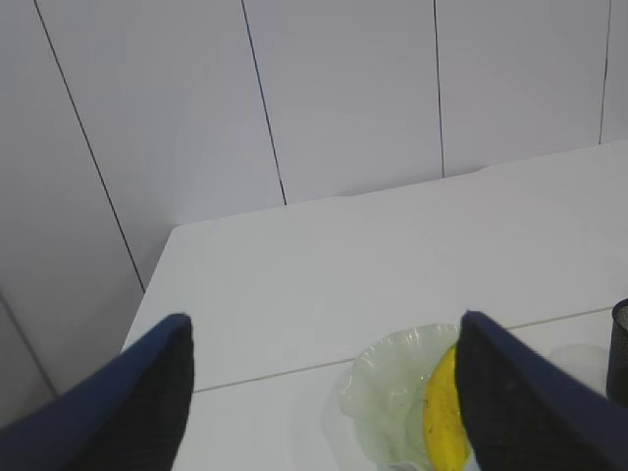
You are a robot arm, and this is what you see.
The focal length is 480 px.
Input: How far is the banana @ (444,431) from the end of the gripper fingers?
Output: Approx. 400 millimetres
